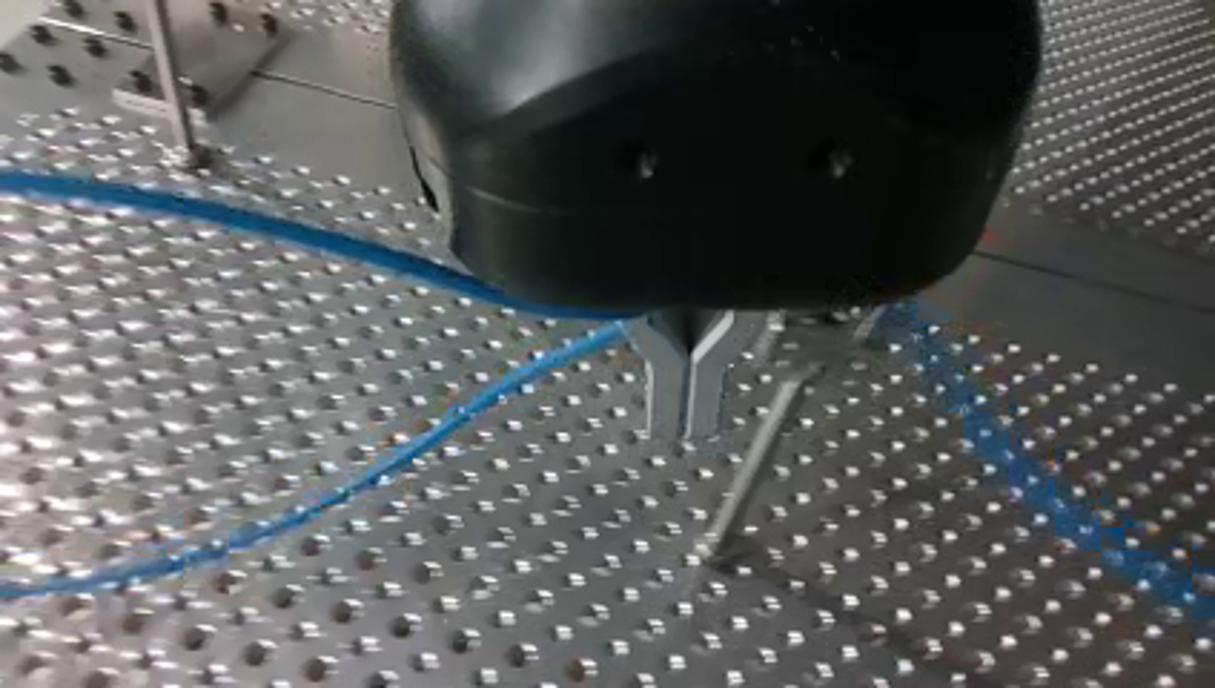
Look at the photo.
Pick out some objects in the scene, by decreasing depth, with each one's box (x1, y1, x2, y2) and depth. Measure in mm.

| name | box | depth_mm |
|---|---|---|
| metal plate | [1014, 0, 1215, 255] | 580 |
| metal plate | [115, 11, 284, 118] | 475 |
| metal rod | [146, 0, 206, 169] | 418 |
| metal rod | [699, 367, 822, 559] | 305 |

